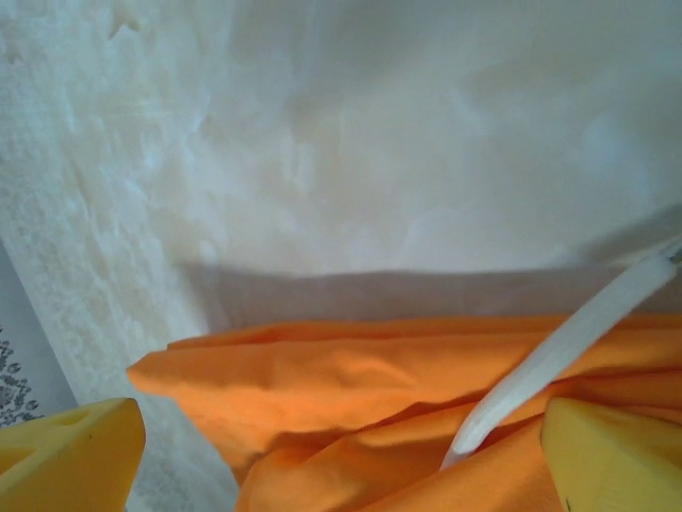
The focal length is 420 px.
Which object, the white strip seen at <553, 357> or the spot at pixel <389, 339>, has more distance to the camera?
The spot at pixel <389, 339>
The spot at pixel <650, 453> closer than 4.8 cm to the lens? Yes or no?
No
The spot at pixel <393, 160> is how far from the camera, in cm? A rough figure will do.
11 cm
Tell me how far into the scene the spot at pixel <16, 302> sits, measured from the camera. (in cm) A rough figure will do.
59 cm
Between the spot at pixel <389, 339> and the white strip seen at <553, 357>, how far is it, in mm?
43 mm
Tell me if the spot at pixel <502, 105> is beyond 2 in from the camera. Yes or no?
Yes
